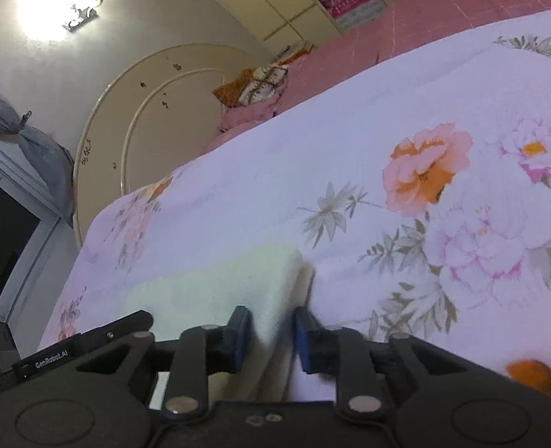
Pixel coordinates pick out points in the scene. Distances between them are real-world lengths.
Quick check: how far is the spot at pixel 65,255 from the spot at pixel 161,11? -> ~150 cm
What's the straight distance from the spot at pixel 40,79 over to the spot at pixel 387,36? -> I get 146 cm.
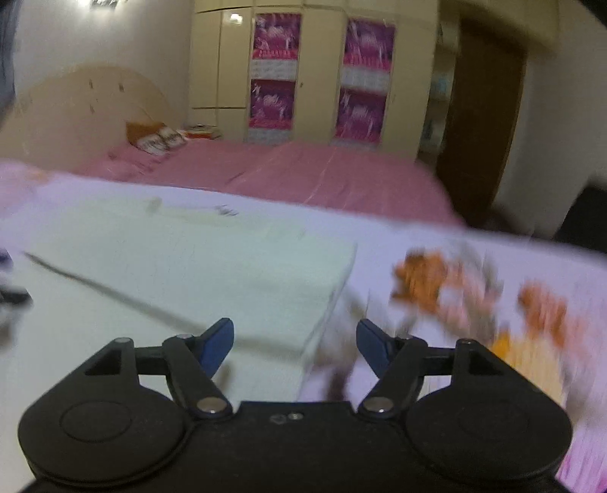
Quick check: how far is the spot at pixel 321,73 from the spot at pixel 198,183? -> ~148 cm
What's the straight distance from the spot at pixel 334,125 over to the spot at pixel 249,249? -> I get 217 cm.
